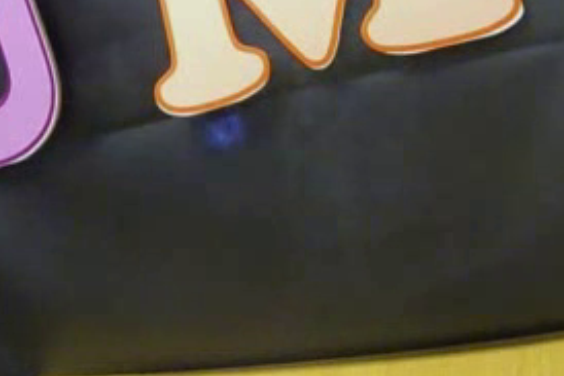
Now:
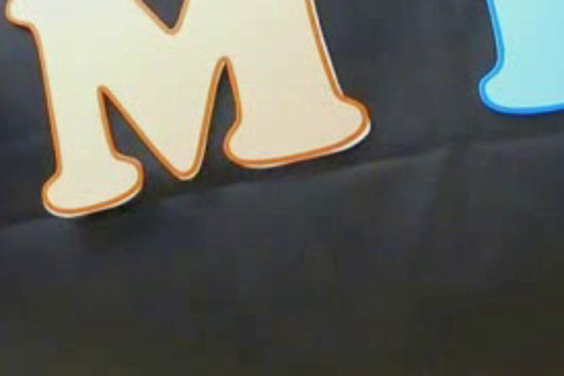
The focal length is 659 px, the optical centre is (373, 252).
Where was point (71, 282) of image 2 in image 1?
[186, 193]
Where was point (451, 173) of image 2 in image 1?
out of view
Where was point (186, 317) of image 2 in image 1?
[319, 227]
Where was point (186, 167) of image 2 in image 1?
[318, 55]
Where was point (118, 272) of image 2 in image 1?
[240, 179]
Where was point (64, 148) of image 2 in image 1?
[179, 41]
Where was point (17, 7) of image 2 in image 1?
out of view
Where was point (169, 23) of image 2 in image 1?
out of view
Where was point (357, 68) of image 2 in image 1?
out of view
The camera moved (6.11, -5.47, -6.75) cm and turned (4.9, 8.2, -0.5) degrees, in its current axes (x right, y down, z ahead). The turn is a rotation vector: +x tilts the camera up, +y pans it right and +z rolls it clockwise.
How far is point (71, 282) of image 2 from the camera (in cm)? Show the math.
In image 1: (186, 193)
Lens distortion: too large to triangulate
Depth ~ 68.4 cm
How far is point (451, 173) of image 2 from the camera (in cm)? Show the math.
In image 1: out of view, so can't triangulate
Depth ~ 65.9 cm
